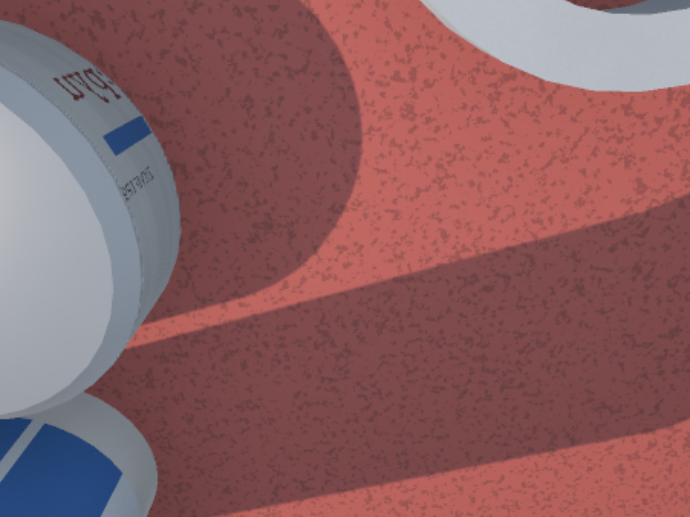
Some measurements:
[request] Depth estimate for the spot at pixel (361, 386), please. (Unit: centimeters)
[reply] Looks like 16.7 centimeters.
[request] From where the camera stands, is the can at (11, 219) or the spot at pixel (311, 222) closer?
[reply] The can at (11, 219) is closer.
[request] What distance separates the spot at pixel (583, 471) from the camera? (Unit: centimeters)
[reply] Estimated at 17.8 centimeters.
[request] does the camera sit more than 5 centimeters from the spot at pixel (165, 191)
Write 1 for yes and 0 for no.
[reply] 1
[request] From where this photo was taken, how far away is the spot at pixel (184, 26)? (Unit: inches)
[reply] About 5.0 inches.
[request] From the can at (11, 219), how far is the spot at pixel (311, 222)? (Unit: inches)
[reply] It's about 2.5 inches.
